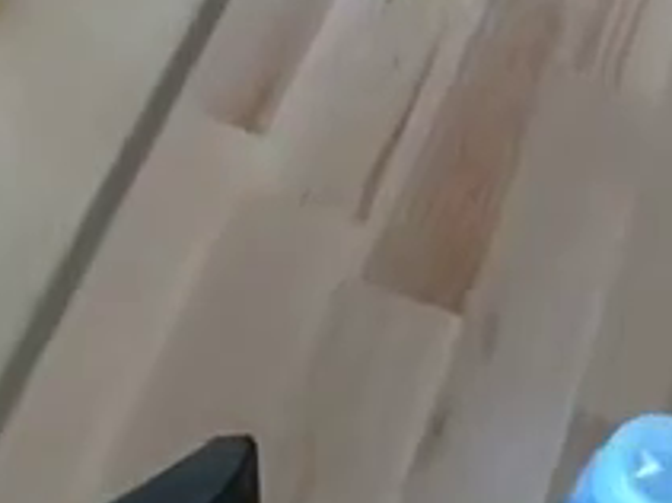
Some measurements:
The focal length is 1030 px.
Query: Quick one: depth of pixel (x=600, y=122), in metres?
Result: I'd estimate 0.391 metres.
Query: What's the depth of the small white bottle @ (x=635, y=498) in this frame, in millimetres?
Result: Around 260 millimetres.
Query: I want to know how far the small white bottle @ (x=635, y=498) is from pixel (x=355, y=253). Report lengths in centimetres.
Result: ~14.0 centimetres
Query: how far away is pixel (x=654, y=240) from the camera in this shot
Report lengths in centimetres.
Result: Looks like 36.6 centimetres.
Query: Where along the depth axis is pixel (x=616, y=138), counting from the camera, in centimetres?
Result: Looks like 38.7 centimetres.
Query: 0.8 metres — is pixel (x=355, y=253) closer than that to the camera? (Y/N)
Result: Y
